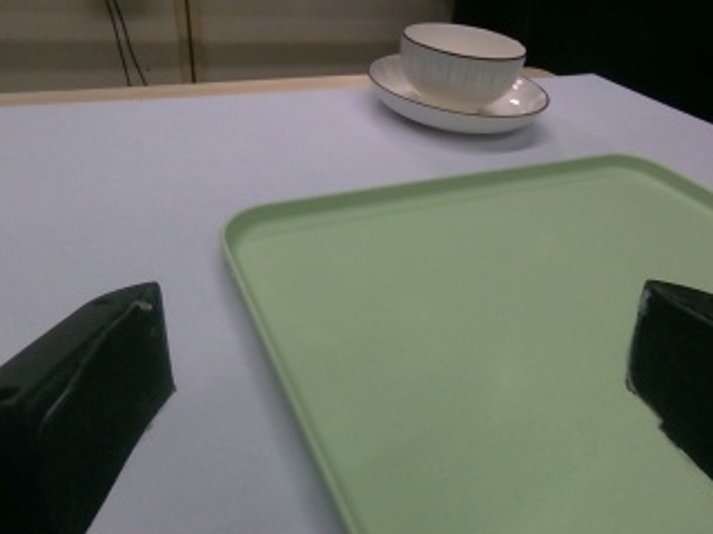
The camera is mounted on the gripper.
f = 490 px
From the surface at <306, 112> to the dark-rimmed bowl at <460, 61> it is 14.5cm.
The dark-rimmed bowl at <460, 61> appears at a camera distance of 40.3cm.
The distance from the camera to the surface at <215, 56> is 148.4cm.
Of the two, the surface at <529, 305> and the surface at <593, 477>, the one nearest the camera is the surface at <593, 477>.
In the real scene, the surface at <638, 30> and the surface at <529, 305> are separated by 97.5cm, point to point.
